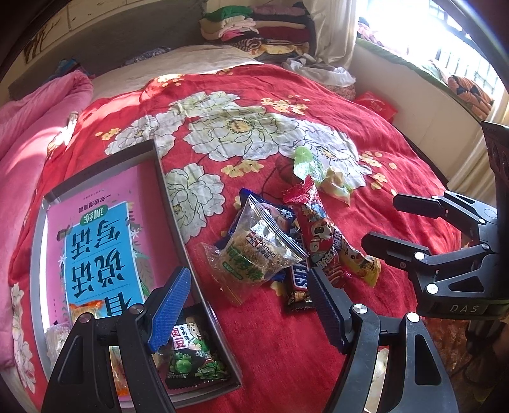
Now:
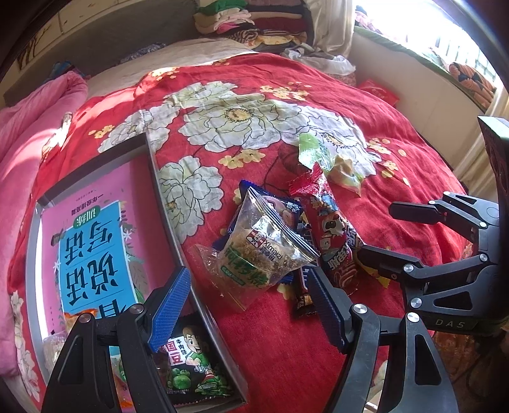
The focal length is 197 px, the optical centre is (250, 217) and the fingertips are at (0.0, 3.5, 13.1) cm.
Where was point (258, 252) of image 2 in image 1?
[255, 251]
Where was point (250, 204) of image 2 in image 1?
[250, 209]
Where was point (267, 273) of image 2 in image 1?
[262, 269]
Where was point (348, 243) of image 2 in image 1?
[335, 247]
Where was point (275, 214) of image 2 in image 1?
[271, 219]
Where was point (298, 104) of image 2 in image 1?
[296, 117]
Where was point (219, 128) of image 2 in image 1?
[222, 139]
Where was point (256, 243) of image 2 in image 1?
[253, 243]
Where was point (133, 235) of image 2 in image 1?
[140, 234]
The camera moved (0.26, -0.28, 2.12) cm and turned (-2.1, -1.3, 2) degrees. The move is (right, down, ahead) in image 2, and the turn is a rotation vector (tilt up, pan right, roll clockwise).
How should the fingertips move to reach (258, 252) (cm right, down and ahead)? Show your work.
Same point in image 1: (255, 251)
Lens distortion: small
Without the rotation = (255, 251) rotated by (2.1, 1.3, -2) degrees = (260, 243)
Disparity in y = 243 − 252 = -9 px, too small to triangulate
Estimated depth ≈ 11.7 cm
Right of the camera = (x − centre x) × depth ÷ focal length = (258 − 250) × 11.7 ÷ 197 = 0.5 cm
Down from the camera = (y − centre y) × depth ÷ focal length = (252 − 217) × 11.7 ÷ 197 = 2.1 cm
Offset = (right, down, depth) − fingertips = (0.5, 2.1, 11.7) − (0.0, 3.5, 13.1) = (0.5, -1.4, -1.4) cm
Would the fingertips close on that exact spot? maybe
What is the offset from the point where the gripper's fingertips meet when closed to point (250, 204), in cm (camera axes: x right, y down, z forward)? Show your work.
Same point in image 1: (250, 209)
Lens distortion: small
Without the rotation = (250, 209) rotated by (2.1, 1.3, -2) degrees = (254, 202)
Disparity in x = 254 − 250 = 4 px, too small to triangulate
Estimated depth ≈ 12.2 cm
Right of the camera = (x − centre x) × depth ÷ focal length = (250 − 250) × 12.2 ÷ 197 = 0.0 cm
Down from the camera = (y − centre y) × depth ÷ focal length = (204 − 217) × 12.2 ÷ 197 = -0.8 cm
Offset = (right, down, depth) − fingertips = (0.0, -0.8, 12.2) − (0.0, 3.5, 13.1) = (0.0, -4.3, -0.9) cm
Would the fingertips close on that exact spot? no
